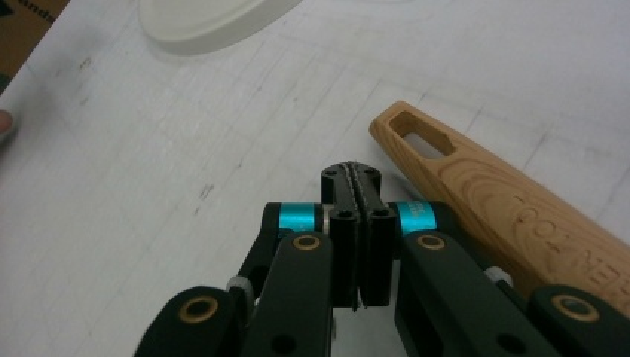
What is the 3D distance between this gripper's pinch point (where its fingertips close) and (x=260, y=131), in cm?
5.5

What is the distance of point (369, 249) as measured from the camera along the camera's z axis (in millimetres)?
73

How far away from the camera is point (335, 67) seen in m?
0.139

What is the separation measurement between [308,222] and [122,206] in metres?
0.143

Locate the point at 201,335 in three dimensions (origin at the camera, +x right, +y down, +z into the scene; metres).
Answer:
(-0.017, 0.024, 0.049)

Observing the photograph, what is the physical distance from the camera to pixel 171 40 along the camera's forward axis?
199 millimetres

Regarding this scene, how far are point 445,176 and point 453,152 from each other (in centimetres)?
1.7

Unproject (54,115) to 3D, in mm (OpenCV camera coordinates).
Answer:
(-228, -55, 281)

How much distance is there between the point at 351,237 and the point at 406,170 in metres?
0.033

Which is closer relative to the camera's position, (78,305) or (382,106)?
(382,106)

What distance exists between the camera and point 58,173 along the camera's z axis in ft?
0.768

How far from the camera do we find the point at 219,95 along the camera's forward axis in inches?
6.76

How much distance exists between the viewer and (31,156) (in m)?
0.271

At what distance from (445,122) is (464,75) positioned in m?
0.019

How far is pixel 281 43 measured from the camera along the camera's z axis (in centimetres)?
16.3

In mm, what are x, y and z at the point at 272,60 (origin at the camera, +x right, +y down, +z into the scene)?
(-21, -59, 161)

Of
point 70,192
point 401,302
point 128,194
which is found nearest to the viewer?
point 401,302

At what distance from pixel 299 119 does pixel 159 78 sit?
4.96 inches

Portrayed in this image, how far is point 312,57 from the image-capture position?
14.8 cm

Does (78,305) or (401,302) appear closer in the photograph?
(401,302)

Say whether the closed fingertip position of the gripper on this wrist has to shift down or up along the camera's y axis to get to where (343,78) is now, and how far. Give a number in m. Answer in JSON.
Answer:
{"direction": "up", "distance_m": 0.048}

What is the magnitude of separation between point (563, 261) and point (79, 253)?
0.722 ft

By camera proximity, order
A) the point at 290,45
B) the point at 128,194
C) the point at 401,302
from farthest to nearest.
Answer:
the point at 128,194 > the point at 290,45 > the point at 401,302

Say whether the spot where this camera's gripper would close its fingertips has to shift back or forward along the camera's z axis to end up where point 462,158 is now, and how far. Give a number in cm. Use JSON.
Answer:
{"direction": "back", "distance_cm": 1.9}

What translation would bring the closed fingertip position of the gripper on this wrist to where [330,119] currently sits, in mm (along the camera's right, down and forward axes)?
(-2, -30, 17)

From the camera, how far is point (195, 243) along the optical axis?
14.1 cm

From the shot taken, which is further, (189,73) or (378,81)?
(189,73)
